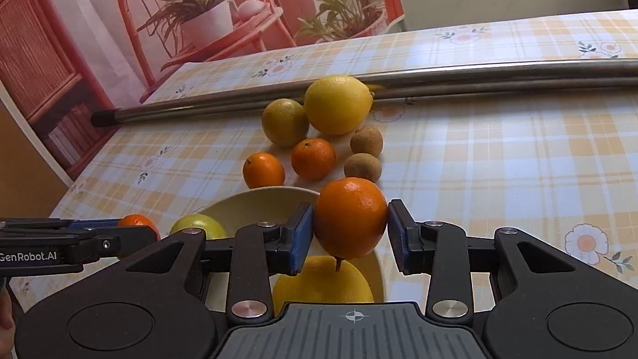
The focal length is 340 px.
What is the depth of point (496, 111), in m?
0.292
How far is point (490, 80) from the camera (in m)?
0.298
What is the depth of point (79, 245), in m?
0.137
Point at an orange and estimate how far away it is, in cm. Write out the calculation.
Position in the image: (351, 223)
Edge pixels: (334, 181), (366, 254)
Span in the image = sqrt((366 - 334)^2 + (254 - 181)^2) = 80 px
True span ≈ 3.1 cm
Depth = focal length * true span / span in the image = 340 * 3.1 / 80 = 13.2 cm
